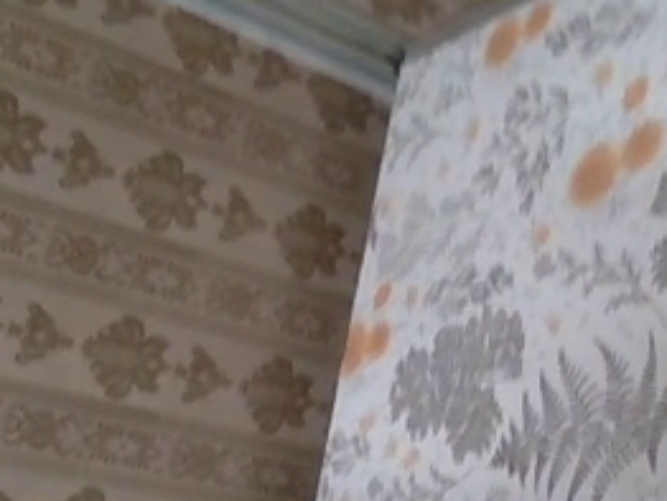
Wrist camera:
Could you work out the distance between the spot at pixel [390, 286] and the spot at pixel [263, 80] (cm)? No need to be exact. 24
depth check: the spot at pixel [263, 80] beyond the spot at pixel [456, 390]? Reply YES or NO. YES
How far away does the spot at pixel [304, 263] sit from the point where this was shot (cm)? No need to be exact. 91
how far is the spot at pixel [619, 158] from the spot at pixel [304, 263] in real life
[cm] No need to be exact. 38
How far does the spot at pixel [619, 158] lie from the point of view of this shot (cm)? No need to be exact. 60
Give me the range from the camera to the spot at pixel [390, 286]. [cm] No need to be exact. 80
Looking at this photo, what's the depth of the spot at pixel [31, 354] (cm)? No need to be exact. 79
